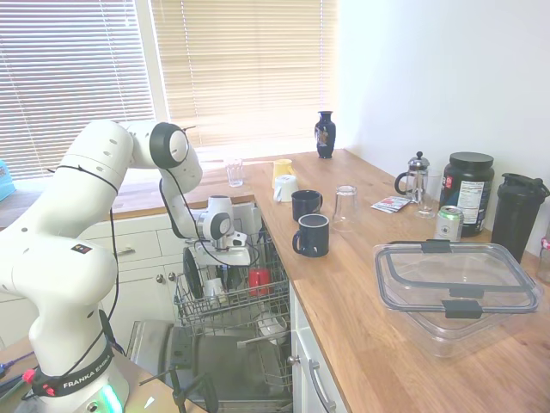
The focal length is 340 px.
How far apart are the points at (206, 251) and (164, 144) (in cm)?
58.3
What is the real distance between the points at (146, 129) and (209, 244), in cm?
56.8
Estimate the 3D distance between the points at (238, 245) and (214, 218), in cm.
17.0
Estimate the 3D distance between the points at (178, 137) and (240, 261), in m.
0.598
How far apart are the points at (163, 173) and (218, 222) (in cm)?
24.3
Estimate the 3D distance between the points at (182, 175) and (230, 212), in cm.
31.1
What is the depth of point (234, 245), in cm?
117.2
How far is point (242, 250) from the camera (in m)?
1.189
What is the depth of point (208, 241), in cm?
120.9
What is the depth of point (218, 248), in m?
1.184
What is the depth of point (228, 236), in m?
1.165
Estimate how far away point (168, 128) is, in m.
0.712
